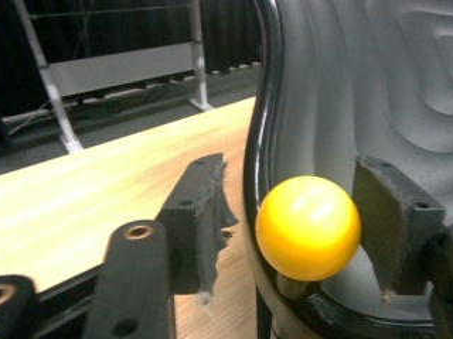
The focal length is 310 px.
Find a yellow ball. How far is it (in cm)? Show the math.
Location: (307, 218)
Edges: (256, 228), (360, 228)
Apparent size = 360 - 256 = 104 px
True size ≈ 3.0 cm
Distance = focal length × true size / apparent size = 310 × 3.0 / 104 = 8.9 cm
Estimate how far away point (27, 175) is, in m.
0.33
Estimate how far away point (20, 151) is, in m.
1.42
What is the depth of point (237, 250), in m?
0.26
